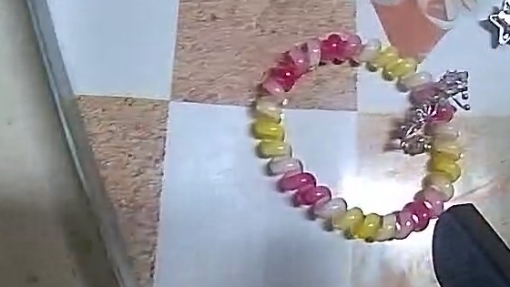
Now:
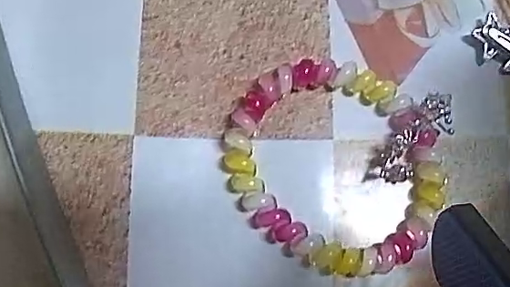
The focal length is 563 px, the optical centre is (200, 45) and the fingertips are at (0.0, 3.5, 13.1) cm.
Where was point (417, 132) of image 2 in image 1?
[435, 106]
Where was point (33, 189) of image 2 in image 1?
[76, 146]
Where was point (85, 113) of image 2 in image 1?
[123, 79]
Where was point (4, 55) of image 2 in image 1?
[48, 22]
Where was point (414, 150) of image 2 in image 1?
[433, 124]
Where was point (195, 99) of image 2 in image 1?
[228, 69]
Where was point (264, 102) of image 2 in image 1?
[294, 73]
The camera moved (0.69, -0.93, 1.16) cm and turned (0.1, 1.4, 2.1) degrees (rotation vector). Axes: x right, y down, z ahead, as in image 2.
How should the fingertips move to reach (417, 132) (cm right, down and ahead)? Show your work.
In image 1: (435, 106)
Lens distortion: significant, but it mostly cancels in the depth
Corrected for the turn = (435, 106) rotated by (-0.1, -1.4, -2.1) degrees = (421, 98)
Parallax in y = 98 - 132 = -34 px
Pixels from centre = 98 - 45 = 53 px
Depth = (focal length * move down - pixels from centre * move ahead) / parallax = (563 * (-0.93) - 53 * 1.16) / (-34) = (-523.59 - 61.48) / (-34) = -585.07 / (-34) = 17.2 cm
Right of the camera ≈ 7.0 cm
Down from the camera ≈ 2.8 cm
Offset = (right, down, depth) - fingertips = (7.0, 2.8, 17.2) - (0.0, 3.5, 13.1) = (7.0, -0.7, 4.1) cm
Between the fingers? no
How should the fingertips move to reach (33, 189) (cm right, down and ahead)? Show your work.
In image 1: (76, 146)
Lens distortion: too large to triangulate
Estimated depth ≈ 15.6 cm
Right of the camera ≈ -4.9 cm
Down from the camera ≈ 4.2 cm
Offset = (right, down, depth) - fingertips = (-4.9, 4.2, 15.6) - (0.0, 3.5, 13.1) = (-4.9, 0.7, 2.5) cm
Between the fingers? no
